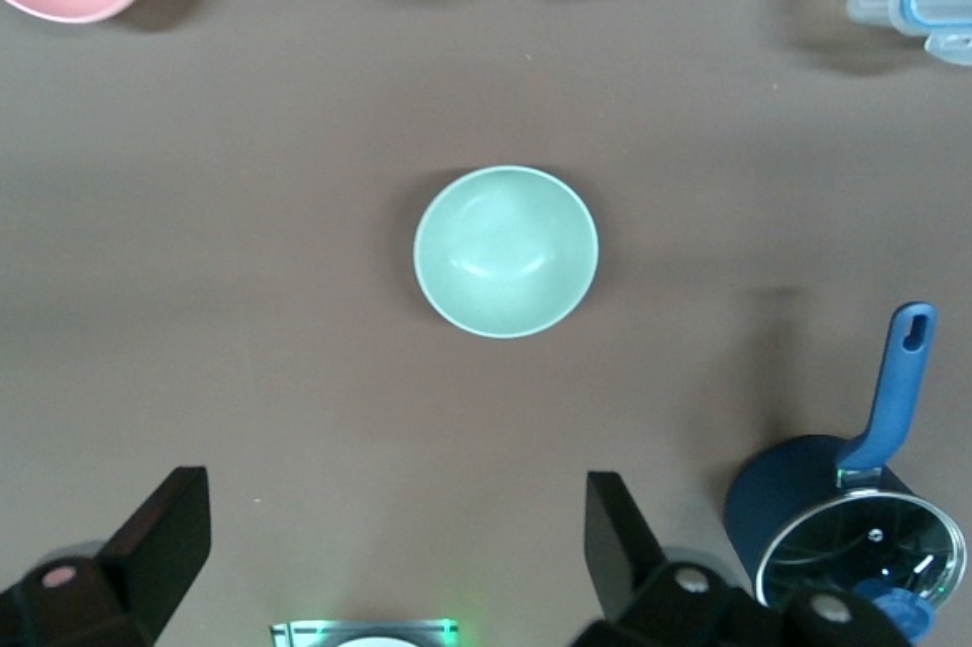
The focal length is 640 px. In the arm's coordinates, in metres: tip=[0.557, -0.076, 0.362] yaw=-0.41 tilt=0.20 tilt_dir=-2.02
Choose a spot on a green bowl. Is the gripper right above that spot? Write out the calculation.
Green bowl: pixel (505, 252)
Going straight down, the gripper lands at: (430, 183)
Offset right in the image ≈ 0.060 m
Offset up in the image ≈ -0.056 m
Image right, in the arm's axes = (cos(yaw), sin(yaw)) = (cos(-0.41), sin(-0.41)) = (0.917, -0.399)
Image up, in the arm's axes = (-sin(yaw), cos(yaw)) = (0.399, 0.917)
Move = offset right * image right + offset up * image up = 0.060 * (0.917, -0.399) + (-0.056) * (0.399, 0.917) = (0.033, -0.075) m
New position = tip + move = (0.557, -0.076) + (0.033, -0.075) = (0.590, -0.151) m
Length of the move = sqrt(0.033^2 + (-0.075)^2) = 0.082 m
Lined up (within 0.02 m)? 0.082 >= 0.02, so no
